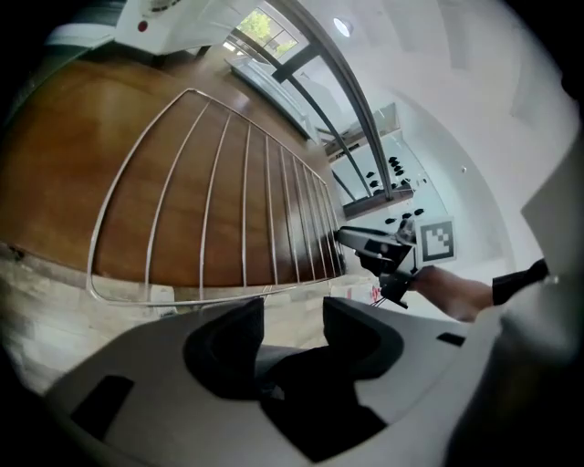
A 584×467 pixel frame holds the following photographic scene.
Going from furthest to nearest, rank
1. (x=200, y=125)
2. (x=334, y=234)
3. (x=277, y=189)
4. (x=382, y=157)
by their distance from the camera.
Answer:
(x=382, y=157)
(x=334, y=234)
(x=277, y=189)
(x=200, y=125)

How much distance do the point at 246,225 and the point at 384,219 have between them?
3.842 metres

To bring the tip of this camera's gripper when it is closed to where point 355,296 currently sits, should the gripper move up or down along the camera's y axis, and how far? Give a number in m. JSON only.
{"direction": "down", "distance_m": 0.816}

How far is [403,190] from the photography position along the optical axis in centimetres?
134.5

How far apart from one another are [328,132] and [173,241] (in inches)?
104.90

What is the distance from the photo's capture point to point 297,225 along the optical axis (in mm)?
178

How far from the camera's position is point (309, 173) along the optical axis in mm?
267

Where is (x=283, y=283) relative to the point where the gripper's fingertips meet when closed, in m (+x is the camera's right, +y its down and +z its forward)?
(-0.017, -0.002, 0.019)

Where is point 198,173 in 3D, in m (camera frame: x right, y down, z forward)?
(-0.074, -0.045, 0.092)

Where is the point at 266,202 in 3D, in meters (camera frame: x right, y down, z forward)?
(-0.028, -0.032, 0.146)

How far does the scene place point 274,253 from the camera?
0.133m

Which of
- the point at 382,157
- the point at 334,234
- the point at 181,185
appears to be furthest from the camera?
the point at 382,157

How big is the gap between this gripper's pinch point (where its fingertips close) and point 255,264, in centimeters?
4.7

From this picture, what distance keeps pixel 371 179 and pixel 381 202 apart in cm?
247.8

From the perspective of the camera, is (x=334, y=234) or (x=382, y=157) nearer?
(x=334, y=234)

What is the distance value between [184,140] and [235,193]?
0.273ft

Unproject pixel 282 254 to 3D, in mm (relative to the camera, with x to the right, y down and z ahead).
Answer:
(-11, 24, 141)

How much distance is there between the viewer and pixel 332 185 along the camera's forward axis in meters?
0.376

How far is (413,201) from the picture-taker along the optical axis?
2695 millimetres

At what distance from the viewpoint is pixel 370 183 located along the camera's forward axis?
340.1 centimetres

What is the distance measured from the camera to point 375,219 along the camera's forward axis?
326.9cm

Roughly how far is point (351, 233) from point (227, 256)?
191 millimetres

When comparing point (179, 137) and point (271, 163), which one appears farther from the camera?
point (271, 163)

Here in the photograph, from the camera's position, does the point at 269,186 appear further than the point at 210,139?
Yes

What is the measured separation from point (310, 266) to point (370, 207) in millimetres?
1737

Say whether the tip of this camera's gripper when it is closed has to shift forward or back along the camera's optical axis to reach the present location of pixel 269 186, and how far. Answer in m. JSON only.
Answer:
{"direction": "forward", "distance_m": 0.047}

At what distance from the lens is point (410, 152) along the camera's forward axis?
9.002 feet
